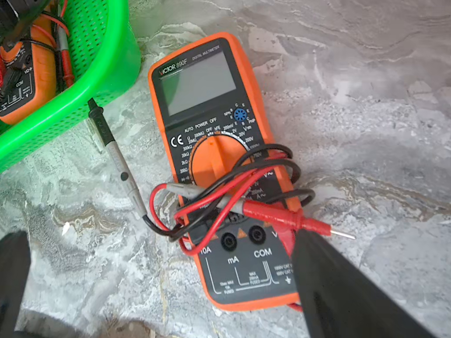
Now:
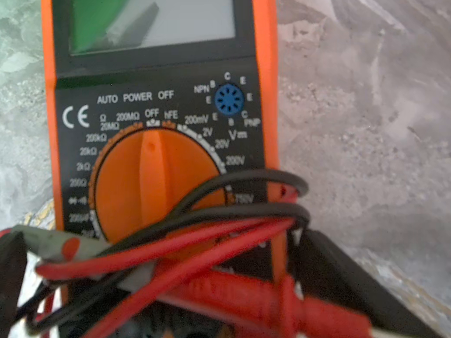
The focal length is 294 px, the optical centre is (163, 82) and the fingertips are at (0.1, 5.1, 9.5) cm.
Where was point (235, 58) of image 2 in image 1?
[238, 96]
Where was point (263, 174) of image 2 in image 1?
[263, 146]
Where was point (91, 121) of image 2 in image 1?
[183, 141]
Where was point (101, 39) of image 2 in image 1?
[180, 105]
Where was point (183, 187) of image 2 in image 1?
[230, 158]
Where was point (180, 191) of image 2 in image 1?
[229, 161]
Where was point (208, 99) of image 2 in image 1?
[231, 116]
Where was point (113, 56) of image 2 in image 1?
[186, 111]
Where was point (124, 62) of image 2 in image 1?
[192, 112]
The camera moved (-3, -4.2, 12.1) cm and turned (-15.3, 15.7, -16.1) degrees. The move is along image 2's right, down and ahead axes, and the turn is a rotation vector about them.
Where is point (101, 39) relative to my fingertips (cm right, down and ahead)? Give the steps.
In image 1: (180, 105)
Lens distortion: small, but non-square pixels can throw off triangulation
Depth by eye ≈ 10.3 cm
Right of the camera = (x - centre x) · depth / focal length = (101 - 163) · 10.3 / 294 = -2.2 cm
Down from the camera = (y - centre y) · depth / focal length = (39 - 82) · 10.3 / 294 = -1.5 cm
Offset = (right, down, depth) - fingertips = (-2.2, -1.5, 10.3) - (0.1, 5.1, 9.5) = (-2.3, -6.6, 0.8) cm
Would the fingertips close on that exact spot? no
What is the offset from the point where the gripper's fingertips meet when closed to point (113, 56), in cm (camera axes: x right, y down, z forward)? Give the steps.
In image 1: (186, 111)
Lens distortion: small, but non-square pixels can throw off triangulation
Depth by eye ≈ 10.1 cm
Right of the camera = (x - centre x) · depth / focal length = (113 - 163) · 10.1 / 294 = -1.7 cm
Down from the camera = (y - centre y) · depth / focal length = (56 - 82) · 10.1 / 294 = -0.9 cm
Offset = (right, down, depth) - fingertips = (-1.7, -0.9, 10.1) - (0.1, 5.1, 9.5) = (-1.8, -6.0, 0.6) cm
Would the fingertips close on that exact spot? no
